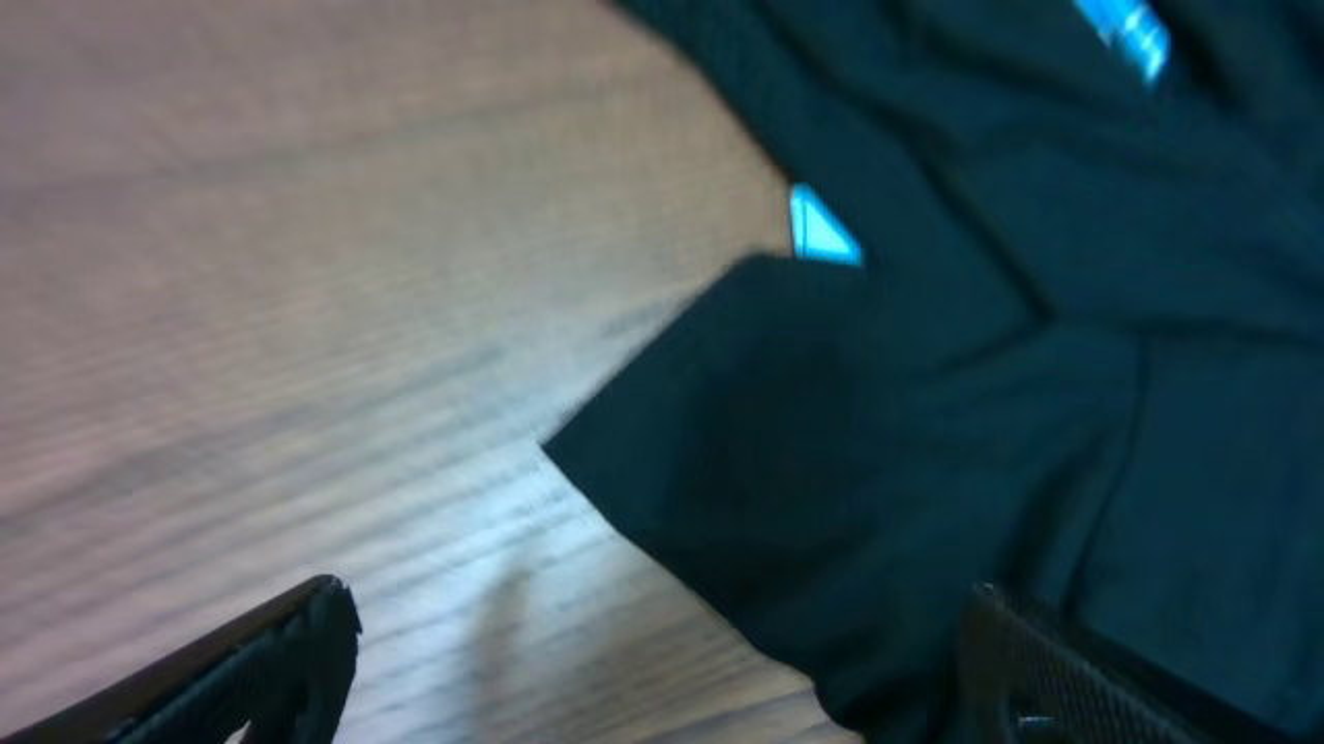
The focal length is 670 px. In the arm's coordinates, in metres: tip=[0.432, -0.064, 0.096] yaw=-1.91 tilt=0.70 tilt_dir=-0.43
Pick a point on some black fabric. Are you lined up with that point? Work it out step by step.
Black fabric: at (1014, 410)
Spot straight below the gripper: (628, 583)
Error right in the picture ≈ 0.115 m
Error up in the picture ≈ 0.050 m
Picture right, in the arm's axes = (cos(yaw), sin(yaw)) = (cos(-1.91), sin(-1.91)) = (-0.333, -0.943)
Picture up, in the arm's axes = (-sin(yaw), cos(yaw)) = (0.943, -0.333)
Move = error right * picture right + error up * picture up = 0.115 * (-0.333, -0.943) + 0.050 * (0.943, -0.333) = (0.009, -0.125) m
New position = tip + move = (0.432, -0.064) + (0.009, -0.125) = (0.441, -0.189) m
Length of the move = sqrt(0.009^2 + (-0.125)^2) = 0.125 m
Lined up (within 0.02 m)? 0.125 >= 0.02, so no
